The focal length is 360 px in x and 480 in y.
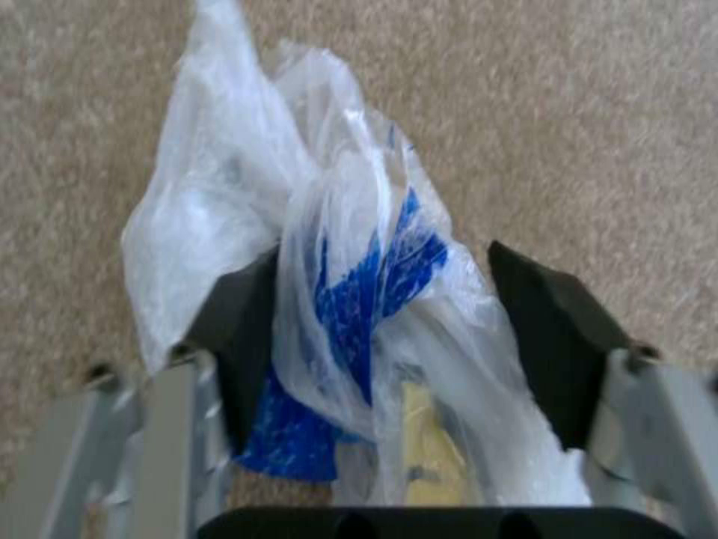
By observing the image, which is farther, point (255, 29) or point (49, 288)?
point (255, 29)

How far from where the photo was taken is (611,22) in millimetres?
308

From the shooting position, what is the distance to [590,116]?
283mm

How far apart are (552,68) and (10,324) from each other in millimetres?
350

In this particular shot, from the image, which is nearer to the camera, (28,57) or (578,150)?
(28,57)

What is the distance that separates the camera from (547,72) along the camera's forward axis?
0.276 meters

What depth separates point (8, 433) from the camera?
5.93 inches

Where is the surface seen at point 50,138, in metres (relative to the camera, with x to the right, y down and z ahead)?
(-0.148, -0.047, 0.171)

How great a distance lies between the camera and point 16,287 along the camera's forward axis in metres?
0.159

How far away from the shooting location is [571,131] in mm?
274

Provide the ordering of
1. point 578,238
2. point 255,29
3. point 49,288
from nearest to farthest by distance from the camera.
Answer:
point 49,288, point 255,29, point 578,238

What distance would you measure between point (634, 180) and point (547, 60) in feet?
0.330

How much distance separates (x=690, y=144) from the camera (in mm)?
316

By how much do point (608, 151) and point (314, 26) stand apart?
0.235 meters

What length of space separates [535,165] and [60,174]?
0.282 m

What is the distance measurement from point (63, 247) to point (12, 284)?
22mm

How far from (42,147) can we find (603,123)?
365 mm

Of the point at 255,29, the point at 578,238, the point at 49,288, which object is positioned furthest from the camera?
the point at 578,238

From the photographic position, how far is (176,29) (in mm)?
197

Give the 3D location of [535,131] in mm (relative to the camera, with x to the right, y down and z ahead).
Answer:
(127, -76, 263)

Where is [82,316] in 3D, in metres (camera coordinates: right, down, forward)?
(-0.127, 0.016, 0.164)

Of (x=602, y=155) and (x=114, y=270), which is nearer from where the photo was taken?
(x=114, y=270)

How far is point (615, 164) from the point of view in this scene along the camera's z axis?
28.3cm
